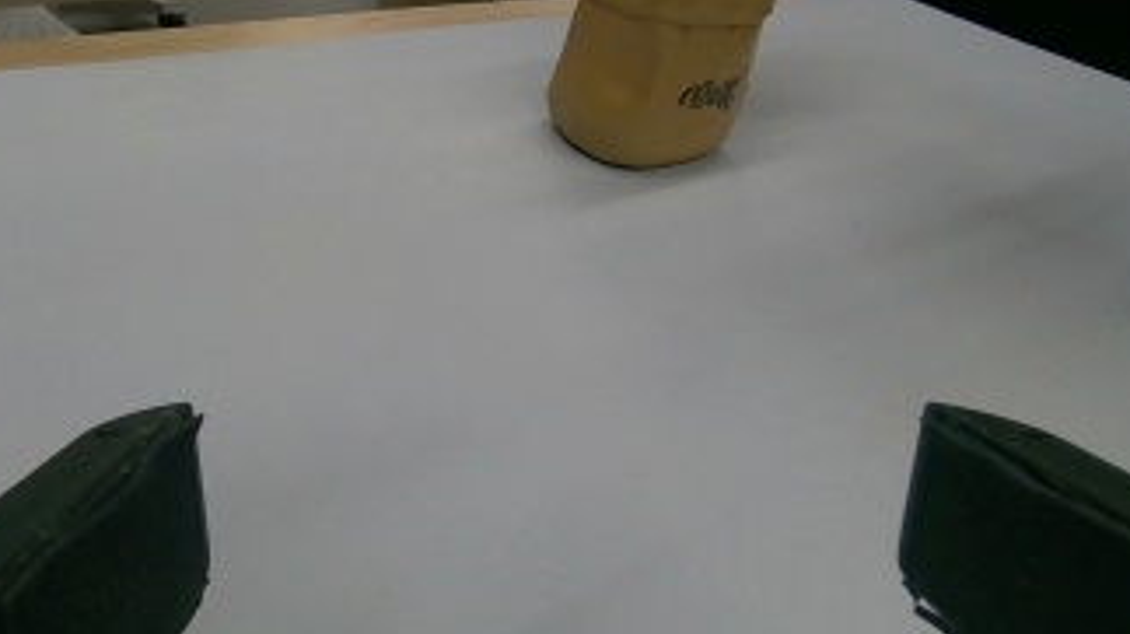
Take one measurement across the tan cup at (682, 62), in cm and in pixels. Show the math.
Physical span ≈ 7.5 cm
Edges: (573, 28), (746, 83)
Apparent span = sqrt((746 - 573)^2 + (83 - 28)^2) = 182 px
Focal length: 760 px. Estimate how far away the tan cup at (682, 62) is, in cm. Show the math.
Distance from the camera = focal length * physical span / apparent span = 760 * 7.5 / 182 = 31.3 cm
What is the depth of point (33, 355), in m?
0.20
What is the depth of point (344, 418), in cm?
19.7
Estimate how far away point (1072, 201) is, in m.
0.35
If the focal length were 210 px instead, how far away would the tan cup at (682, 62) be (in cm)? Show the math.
Distance from the camera = focal length * physical span / apparent span = 210 * 7.5 / 182 = 8.7 cm
